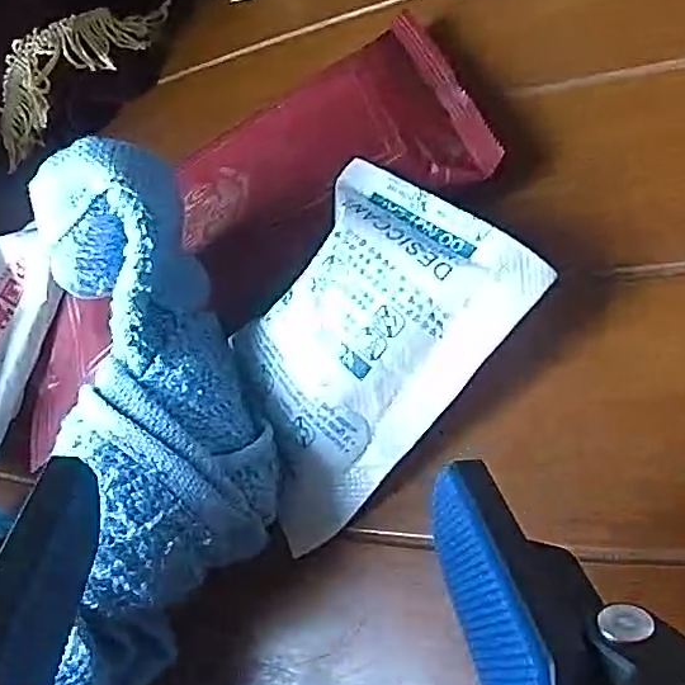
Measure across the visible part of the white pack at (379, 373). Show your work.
True size ≈ 4.5 cm
Edges: (286, 293), (434, 420)
Size in the image = √((434 - 286)² + (420 - 293)²) = 195 px
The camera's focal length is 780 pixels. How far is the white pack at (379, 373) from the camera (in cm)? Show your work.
Depth = focal length × true size / size in the image = 780 × 4.5 / 195 = 18.0 cm
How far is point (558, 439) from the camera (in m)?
0.155
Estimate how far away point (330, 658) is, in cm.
15.9
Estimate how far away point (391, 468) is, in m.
0.169
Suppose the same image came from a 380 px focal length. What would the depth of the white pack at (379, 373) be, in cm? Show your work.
Depth = focal length × true size / size in the image = 380 × 4.5 / 195 = 8.8 cm
